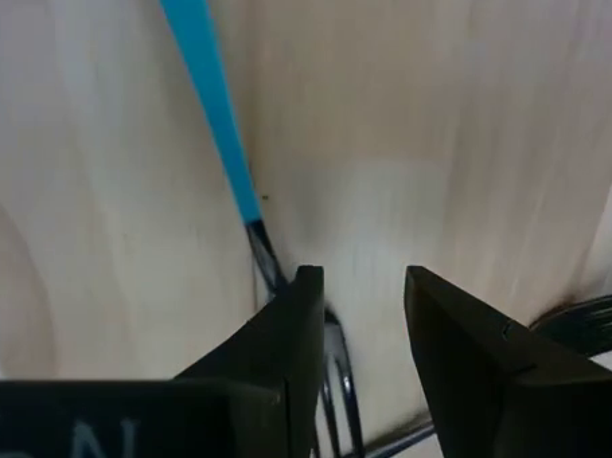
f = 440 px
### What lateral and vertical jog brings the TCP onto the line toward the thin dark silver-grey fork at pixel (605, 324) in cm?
Right by 7.1 centimeters, down by 2.1 centimeters

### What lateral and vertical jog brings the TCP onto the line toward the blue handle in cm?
Left by 4.3 centimeters, up by 6.2 centimeters

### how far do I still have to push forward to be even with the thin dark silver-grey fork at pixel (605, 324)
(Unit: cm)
Roughly 1.4 centimeters

